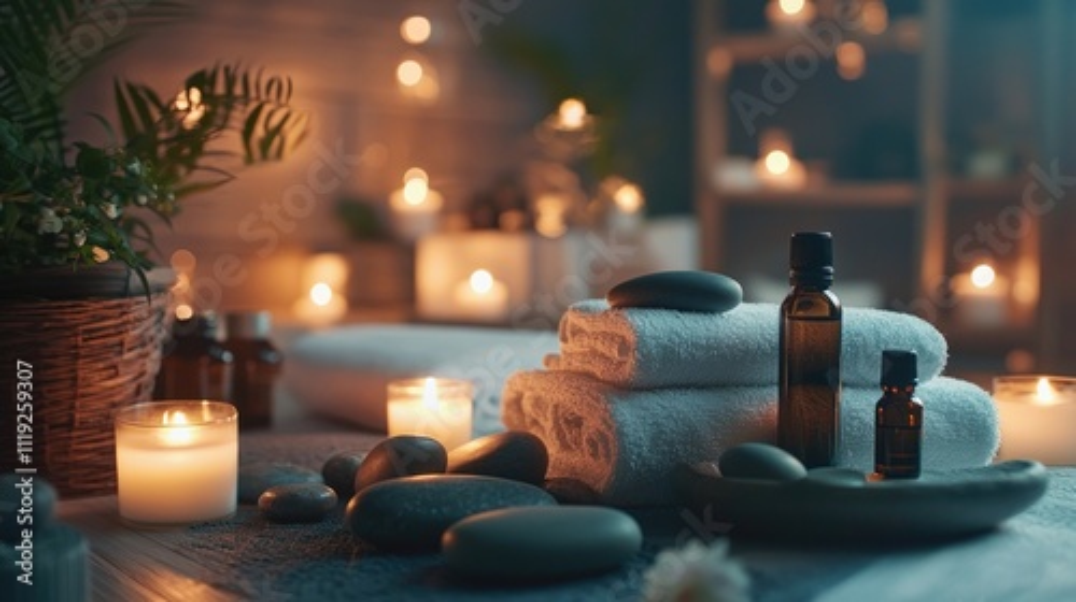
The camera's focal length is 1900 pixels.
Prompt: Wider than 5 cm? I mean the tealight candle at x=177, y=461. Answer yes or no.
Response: Yes.

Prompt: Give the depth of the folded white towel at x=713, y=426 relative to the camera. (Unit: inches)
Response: About 42 in.

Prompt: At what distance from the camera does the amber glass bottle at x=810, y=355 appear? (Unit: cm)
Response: About 106 cm.

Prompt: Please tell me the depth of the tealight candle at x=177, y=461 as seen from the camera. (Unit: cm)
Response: About 104 cm.

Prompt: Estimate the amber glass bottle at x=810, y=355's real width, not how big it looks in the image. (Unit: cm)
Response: About 3 cm.

